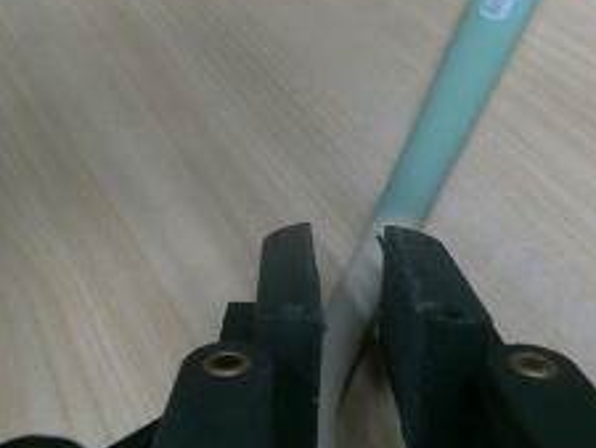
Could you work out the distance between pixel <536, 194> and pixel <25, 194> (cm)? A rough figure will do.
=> 12 cm.
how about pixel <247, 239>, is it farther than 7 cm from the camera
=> Yes.
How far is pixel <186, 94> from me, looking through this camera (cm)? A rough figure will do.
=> 15 cm.
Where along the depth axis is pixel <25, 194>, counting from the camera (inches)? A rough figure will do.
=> 5 in.
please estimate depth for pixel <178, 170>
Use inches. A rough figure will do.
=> 5 in.
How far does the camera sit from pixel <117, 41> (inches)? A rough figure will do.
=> 6 in.
